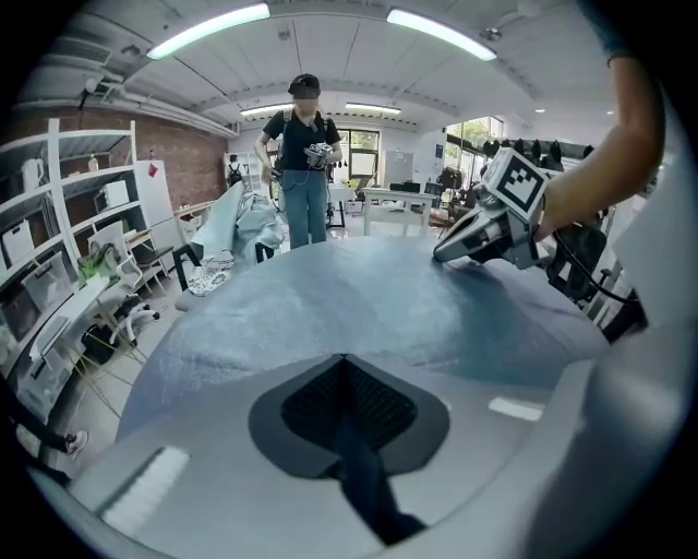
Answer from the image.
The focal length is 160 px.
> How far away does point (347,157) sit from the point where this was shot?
approx. 449.3 centimeters
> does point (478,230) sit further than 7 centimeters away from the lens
yes
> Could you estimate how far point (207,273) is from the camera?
approx. 70.3 centimeters
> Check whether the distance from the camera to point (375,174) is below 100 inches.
no
